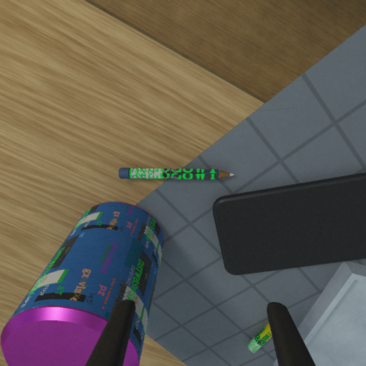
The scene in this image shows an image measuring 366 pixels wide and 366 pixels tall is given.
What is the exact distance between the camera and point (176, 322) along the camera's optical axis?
29.9 cm

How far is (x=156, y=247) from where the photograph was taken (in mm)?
223

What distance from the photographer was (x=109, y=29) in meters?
0.19

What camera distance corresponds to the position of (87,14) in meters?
0.18

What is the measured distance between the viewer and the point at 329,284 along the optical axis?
0.26 m

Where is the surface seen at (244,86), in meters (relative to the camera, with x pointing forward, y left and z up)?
(0.834, -0.176, 0.275)

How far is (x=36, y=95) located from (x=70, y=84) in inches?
1.03

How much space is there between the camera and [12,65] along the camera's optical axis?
0.656 ft

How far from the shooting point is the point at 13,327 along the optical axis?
148mm

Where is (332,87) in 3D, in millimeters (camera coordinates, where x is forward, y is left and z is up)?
(189, -98, 63)

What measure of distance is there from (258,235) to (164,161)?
95 millimetres

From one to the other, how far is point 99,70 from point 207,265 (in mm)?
180

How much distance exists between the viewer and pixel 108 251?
184mm

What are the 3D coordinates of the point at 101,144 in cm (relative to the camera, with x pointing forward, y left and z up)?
(22.0, 6.0, 2.8)

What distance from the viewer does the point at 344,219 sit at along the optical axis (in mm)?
222
